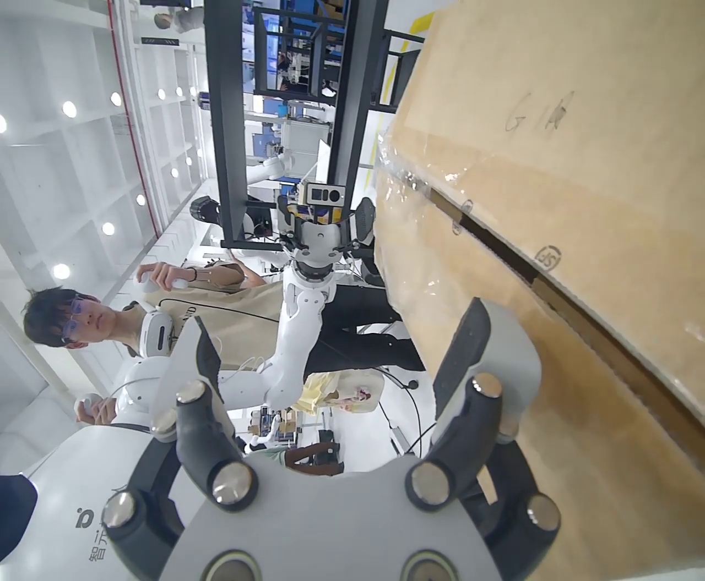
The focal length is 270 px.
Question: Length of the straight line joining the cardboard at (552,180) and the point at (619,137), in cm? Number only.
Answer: 2.6

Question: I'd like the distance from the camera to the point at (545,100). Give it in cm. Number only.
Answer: 11.0

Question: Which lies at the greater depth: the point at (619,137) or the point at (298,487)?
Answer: point at (619,137)

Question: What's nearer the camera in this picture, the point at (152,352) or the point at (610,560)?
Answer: point at (610,560)

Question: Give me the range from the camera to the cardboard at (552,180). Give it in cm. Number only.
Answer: 10.6

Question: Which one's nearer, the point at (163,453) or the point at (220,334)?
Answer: point at (163,453)

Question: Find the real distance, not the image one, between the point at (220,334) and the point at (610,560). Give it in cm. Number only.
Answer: 93.4

